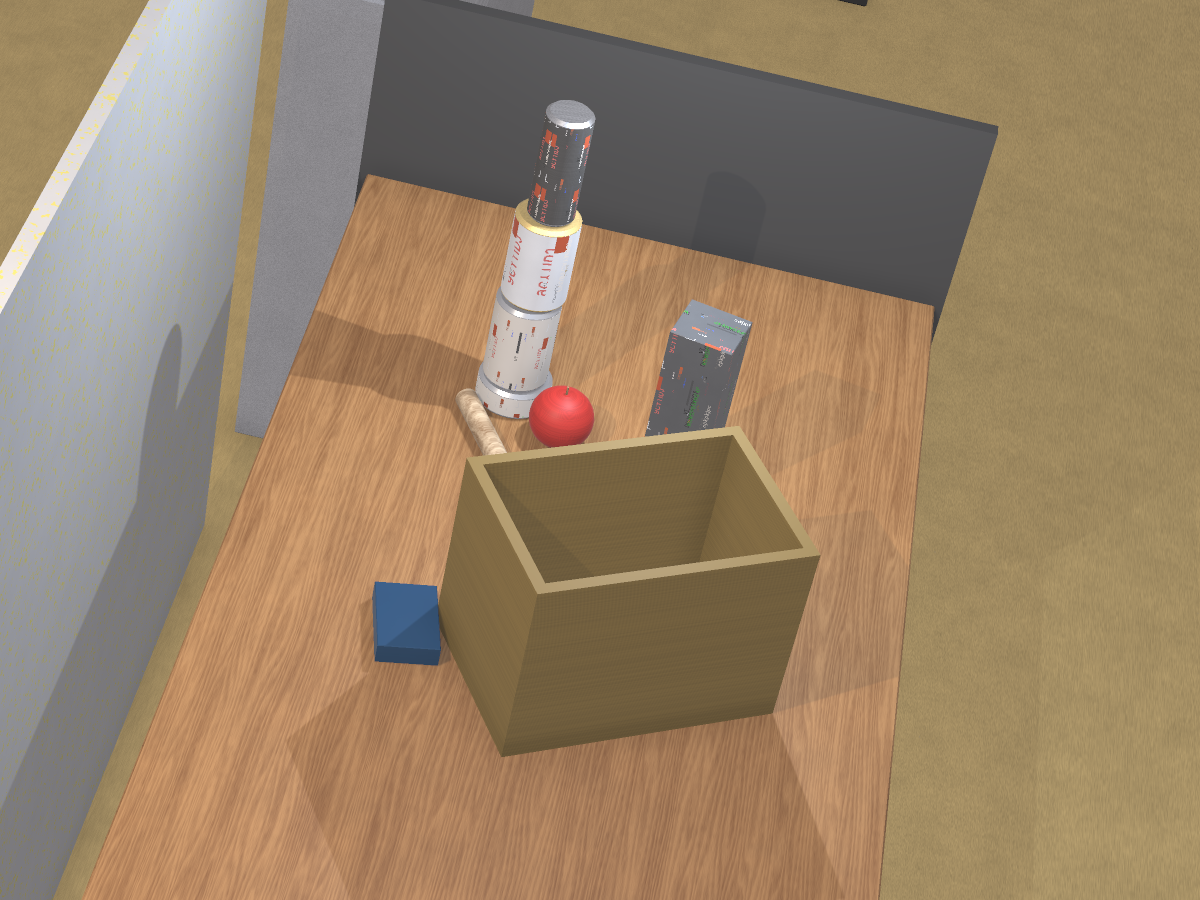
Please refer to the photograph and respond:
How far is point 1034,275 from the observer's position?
15.780ft

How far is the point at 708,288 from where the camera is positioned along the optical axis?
3477 millimetres

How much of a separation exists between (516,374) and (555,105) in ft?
1.08

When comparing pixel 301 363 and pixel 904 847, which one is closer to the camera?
pixel 301 363

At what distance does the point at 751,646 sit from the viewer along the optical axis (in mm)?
2833

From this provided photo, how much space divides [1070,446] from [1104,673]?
51.7cm

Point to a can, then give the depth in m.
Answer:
(560, 163), 3.012 m

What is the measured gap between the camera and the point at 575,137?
299.2cm

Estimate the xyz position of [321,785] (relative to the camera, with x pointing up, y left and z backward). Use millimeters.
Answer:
(-322, 267, -2729)

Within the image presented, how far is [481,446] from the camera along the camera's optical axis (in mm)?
3141

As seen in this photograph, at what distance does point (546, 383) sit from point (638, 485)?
351 millimetres

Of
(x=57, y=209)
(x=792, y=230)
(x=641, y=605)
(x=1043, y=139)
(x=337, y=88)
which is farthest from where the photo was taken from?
(x=1043, y=139)

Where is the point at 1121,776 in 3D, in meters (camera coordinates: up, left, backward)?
(-0.448, -0.715, -3.895)

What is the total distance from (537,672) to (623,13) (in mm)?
2702

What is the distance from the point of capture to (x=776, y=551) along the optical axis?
284.0 cm

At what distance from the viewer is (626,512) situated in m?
2.92

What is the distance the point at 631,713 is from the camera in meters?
2.83

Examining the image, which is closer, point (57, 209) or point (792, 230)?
point (57, 209)
